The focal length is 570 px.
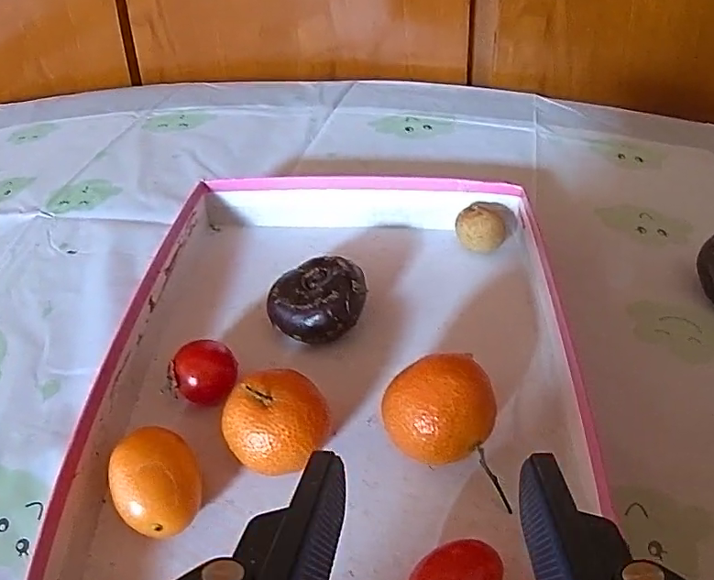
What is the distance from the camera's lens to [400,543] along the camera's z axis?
7.13 inches

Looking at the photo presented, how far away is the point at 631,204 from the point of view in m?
0.339

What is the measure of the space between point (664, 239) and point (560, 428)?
0.575 ft

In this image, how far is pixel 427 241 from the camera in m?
0.307

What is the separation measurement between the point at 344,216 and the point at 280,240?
0.125 ft

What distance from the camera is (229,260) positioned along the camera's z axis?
0.990 ft

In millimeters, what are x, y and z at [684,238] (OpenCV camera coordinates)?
(205, -35, 312)

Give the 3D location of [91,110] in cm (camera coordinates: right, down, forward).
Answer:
(-27.9, -18.6, 51.7)

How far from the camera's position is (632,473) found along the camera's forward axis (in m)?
0.197

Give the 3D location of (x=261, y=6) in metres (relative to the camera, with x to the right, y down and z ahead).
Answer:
(-0.100, -0.276, 0.497)

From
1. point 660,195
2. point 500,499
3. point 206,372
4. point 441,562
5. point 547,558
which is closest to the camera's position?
point 547,558

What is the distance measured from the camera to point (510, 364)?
24.0 cm

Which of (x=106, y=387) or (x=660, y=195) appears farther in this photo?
(x=660, y=195)

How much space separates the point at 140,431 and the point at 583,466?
15.8 cm

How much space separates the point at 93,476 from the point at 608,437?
20.8cm

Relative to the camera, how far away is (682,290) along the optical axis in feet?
0.905

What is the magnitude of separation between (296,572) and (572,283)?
0.245m

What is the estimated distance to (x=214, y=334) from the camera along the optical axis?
261 mm

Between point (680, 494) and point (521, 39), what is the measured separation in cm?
41.9

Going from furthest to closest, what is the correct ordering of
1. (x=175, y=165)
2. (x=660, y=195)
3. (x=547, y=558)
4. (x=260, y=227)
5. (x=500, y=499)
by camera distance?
(x=175, y=165), (x=660, y=195), (x=260, y=227), (x=500, y=499), (x=547, y=558)

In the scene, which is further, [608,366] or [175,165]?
[175,165]

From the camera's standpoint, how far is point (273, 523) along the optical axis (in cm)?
9.0

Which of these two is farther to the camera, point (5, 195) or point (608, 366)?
point (5, 195)
